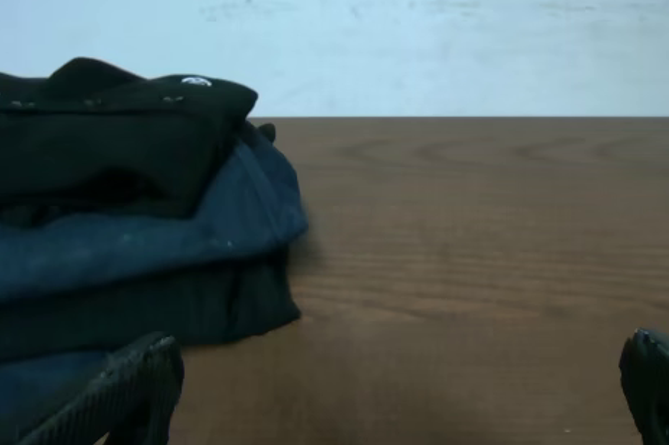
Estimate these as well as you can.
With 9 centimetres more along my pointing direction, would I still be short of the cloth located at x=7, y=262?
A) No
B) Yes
B
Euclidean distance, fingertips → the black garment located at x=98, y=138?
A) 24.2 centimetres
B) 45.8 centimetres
A
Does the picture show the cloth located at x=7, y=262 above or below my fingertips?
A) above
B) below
A
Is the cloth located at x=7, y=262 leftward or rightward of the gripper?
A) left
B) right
A
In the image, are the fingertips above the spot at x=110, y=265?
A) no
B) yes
A
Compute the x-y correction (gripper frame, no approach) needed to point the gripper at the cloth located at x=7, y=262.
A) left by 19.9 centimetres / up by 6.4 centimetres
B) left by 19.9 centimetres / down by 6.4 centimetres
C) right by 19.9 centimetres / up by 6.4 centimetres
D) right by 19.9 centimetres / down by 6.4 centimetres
B
